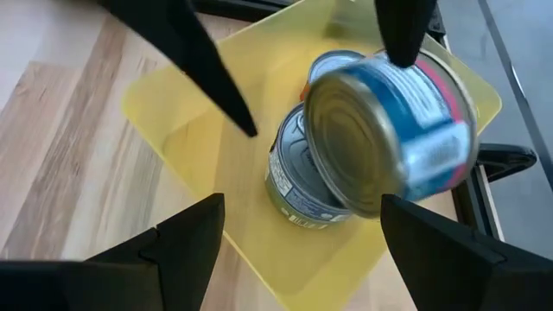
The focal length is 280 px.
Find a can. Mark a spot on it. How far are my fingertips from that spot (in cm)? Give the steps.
Where the fingertips would meet: at (304, 205), depth: about 10.9 cm
Can: at (390, 120), depth: about 11.3 cm
Ahead = object depth - fingertip depth = 11.3 - 10.9 = 0.4 cm
Right of the fingertips: about 3.5 cm
Down from the fingertips: about -3.3 cm
Total distance = sqrt(ahead^2 + right^2 + down^2) = sqrt(0.4^2 + 3.5^2 + (-3.3)^2) = 4.8 cm
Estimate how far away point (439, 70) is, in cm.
12.2
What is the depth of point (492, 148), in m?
0.259
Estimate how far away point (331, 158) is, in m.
0.153
